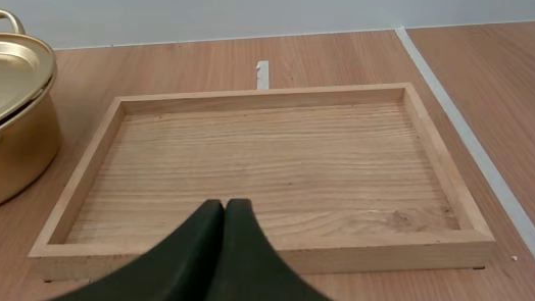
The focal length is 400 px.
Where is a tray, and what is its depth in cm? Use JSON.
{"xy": [346, 171], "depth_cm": 28.2}
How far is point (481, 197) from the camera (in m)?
0.266
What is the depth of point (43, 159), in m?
0.304
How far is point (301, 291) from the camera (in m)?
0.065
